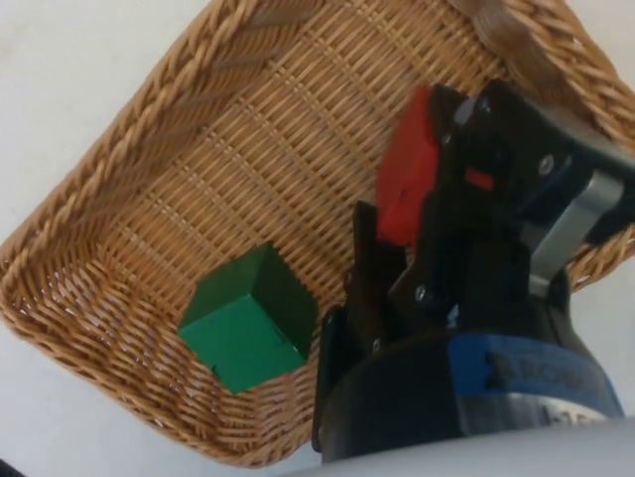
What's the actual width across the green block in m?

Just about 0.068 metres.

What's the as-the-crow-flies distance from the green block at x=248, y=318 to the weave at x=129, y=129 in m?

~0.104 metres

